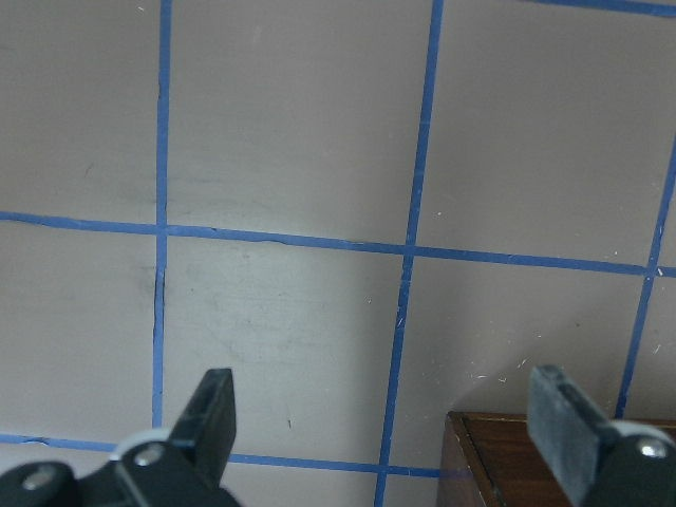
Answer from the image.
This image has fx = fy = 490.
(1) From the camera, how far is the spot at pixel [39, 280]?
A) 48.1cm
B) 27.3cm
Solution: A) 48.1cm
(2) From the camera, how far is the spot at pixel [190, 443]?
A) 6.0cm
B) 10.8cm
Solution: B) 10.8cm
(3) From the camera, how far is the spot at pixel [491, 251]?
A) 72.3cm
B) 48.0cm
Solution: B) 48.0cm
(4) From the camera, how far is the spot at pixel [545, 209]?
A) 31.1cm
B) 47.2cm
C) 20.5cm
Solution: B) 47.2cm
